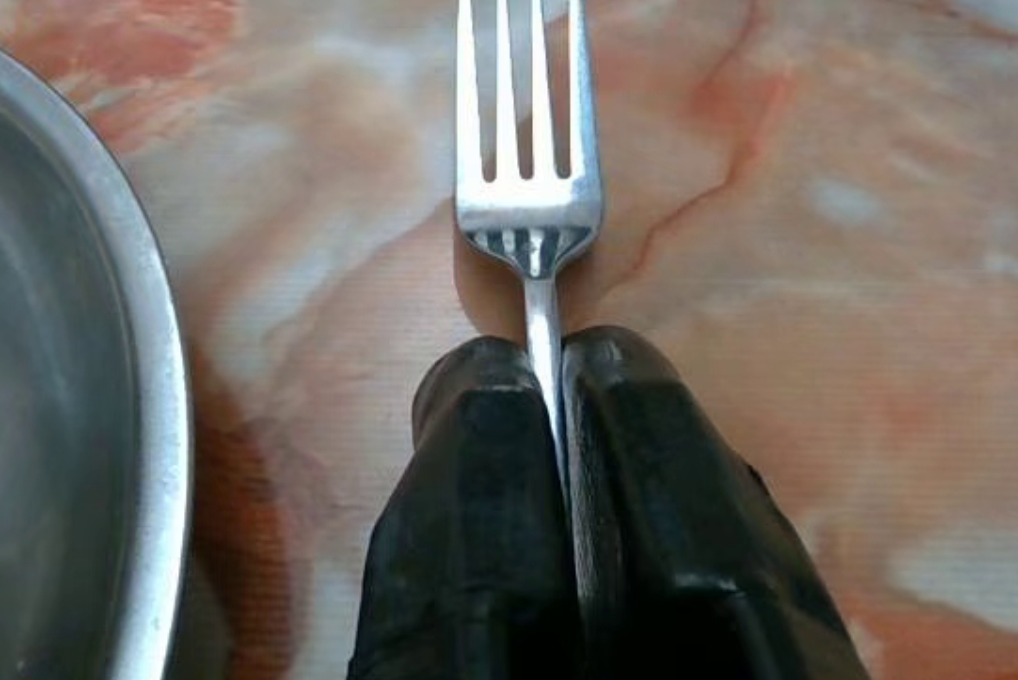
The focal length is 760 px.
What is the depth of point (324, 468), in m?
0.105
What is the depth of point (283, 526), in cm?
10.0
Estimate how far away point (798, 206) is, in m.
0.131
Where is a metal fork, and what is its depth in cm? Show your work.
Position in the image: (533, 223)
Opposite edges: (460, 227), (599, 227)
Size in pixels = 599 - 460 = 139 px
Actual size ≈ 2.4 cm
Distance = focal length · actual size / size in pixels = 760 · 2.4 / 139 = 13.1 cm
